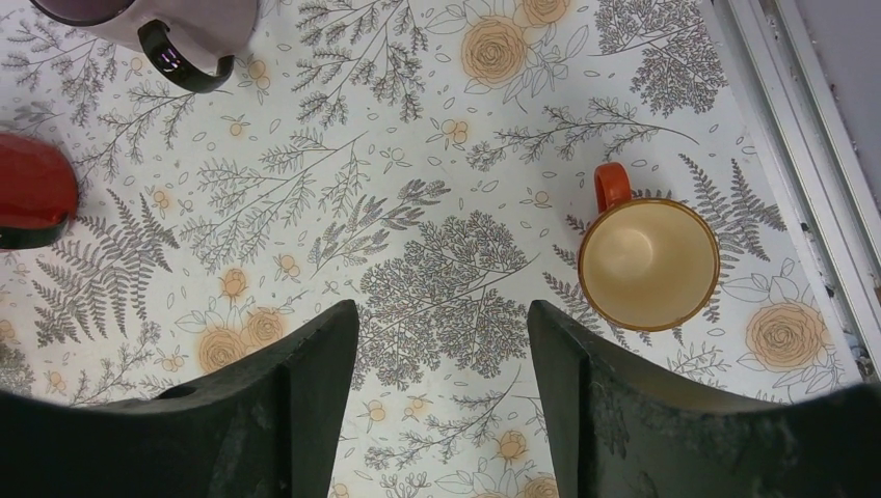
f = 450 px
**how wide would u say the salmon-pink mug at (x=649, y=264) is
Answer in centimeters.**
About 6.4 centimeters.

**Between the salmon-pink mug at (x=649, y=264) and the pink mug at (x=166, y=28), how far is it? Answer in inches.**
About 11.4 inches.

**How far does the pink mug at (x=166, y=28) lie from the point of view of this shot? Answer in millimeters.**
About 227 millimeters.

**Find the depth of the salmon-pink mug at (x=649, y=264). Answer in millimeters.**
About 258 millimeters.

